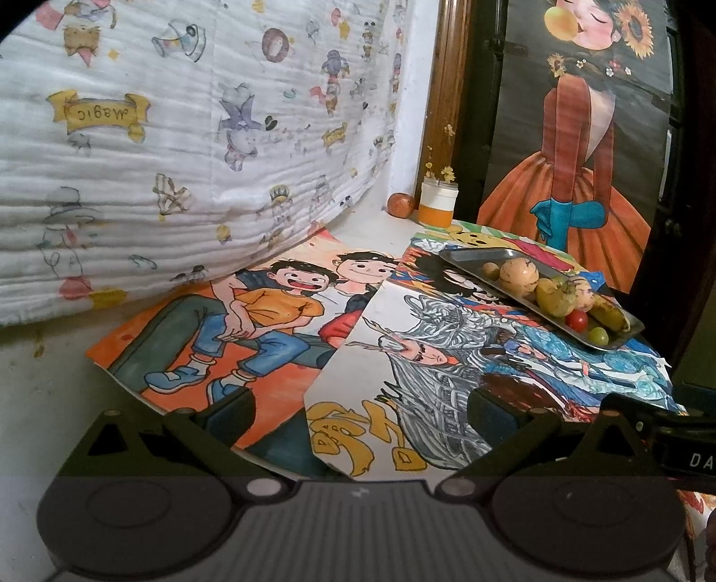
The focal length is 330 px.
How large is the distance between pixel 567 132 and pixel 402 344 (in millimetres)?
945

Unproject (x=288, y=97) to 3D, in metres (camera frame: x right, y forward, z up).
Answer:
(-0.069, 0.264, 0.203)

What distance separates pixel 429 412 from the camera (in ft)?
0.612

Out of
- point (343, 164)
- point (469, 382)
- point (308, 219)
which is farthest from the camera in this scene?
point (343, 164)

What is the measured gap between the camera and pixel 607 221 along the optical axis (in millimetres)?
800

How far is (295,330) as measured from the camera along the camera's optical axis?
0.261 metres

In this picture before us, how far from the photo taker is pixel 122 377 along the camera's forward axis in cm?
16.6

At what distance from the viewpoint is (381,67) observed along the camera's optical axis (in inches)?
18.54

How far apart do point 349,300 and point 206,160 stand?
7.30 inches

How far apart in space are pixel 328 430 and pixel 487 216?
956 mm

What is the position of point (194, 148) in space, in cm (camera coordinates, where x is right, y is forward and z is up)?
(-11.9, 19.6, 11.6)

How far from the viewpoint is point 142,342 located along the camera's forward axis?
197 millimetres

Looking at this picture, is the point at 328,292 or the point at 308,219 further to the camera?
the point at 308,219

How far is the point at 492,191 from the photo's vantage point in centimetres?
91.3

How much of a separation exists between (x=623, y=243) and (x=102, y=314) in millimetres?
1220

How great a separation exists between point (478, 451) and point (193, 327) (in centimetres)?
21.2

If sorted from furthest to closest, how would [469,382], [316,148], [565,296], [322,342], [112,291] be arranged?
[316,148] → [565,296] → [322,342] → [469,382] → [112,291]

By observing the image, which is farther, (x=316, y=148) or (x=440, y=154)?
(x=440, y=154)

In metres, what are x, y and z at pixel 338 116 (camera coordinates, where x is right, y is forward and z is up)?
(-0.028, 0.374, 0.249)

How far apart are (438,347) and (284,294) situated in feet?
0.488

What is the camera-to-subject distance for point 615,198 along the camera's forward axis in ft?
2.501

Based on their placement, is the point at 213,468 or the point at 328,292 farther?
the point at 328,292

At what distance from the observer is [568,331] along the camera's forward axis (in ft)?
0.996
